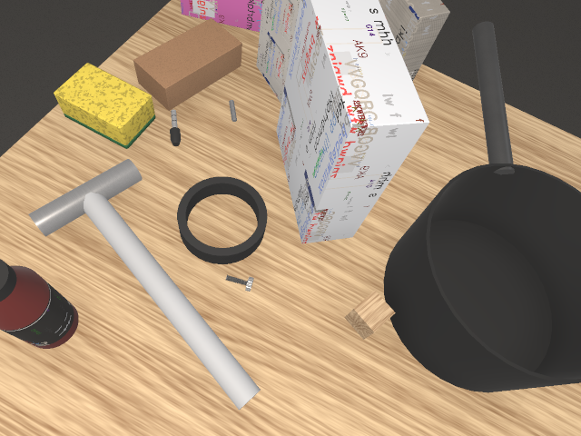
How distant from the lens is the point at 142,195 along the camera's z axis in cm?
46.7

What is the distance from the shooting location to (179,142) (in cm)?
49.5

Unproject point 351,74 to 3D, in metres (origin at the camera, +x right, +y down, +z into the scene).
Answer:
(0.045, -0.106, 0.313)

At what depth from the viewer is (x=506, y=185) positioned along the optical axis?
0.440 meters

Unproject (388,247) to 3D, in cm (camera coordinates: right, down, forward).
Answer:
(11.2, 3.3, 48.2)

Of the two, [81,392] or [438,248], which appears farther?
[438,248]

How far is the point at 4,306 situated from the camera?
293 mm

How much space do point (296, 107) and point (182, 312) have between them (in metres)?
0.227

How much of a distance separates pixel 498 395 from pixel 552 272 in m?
0.150

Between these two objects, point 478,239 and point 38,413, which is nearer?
point 38,413

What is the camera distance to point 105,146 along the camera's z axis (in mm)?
487

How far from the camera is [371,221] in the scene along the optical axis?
495mm

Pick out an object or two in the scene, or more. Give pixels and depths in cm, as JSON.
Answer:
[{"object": "block", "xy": [369, 315], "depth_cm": 40.7}, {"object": "sponge", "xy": [106, 104], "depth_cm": 46.5}, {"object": "hammer", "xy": [147, 272], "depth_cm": 40.3}, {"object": "box", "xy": [344, 115], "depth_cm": 30.1}]

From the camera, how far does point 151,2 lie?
1716 millimetres

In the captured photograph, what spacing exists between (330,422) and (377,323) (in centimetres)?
10.0

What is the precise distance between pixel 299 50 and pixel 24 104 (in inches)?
53.86

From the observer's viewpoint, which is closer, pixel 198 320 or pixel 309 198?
pixel 198 320

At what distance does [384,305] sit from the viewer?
1.357 ft
